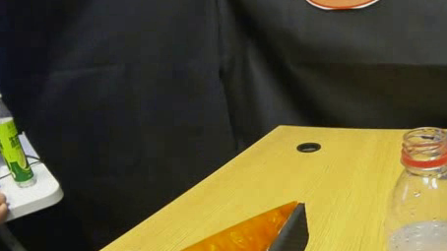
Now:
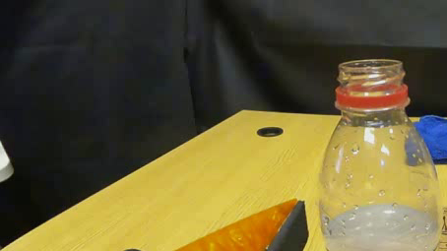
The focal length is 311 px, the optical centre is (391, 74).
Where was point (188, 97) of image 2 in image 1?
[226, 116]
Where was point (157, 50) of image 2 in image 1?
[192, 70]
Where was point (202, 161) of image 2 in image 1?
[249, 178]
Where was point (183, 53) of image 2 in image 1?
[218, 72]
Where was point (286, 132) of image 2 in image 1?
[324, 147]
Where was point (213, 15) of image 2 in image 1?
[245, 34]
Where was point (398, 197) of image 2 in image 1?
[445, 221]
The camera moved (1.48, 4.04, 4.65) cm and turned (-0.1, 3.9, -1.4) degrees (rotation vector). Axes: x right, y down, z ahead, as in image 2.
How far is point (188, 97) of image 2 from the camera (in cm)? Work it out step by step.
Match in image 1: (226, 116)
Lens distortion: too large to triangulate
Depth by eye ≈ 69.2 cm
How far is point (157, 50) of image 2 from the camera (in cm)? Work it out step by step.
Match in image 1: (192, 70)
Lens distortion: too large to triangulate
Depth by eye ≈ 60.6 cm
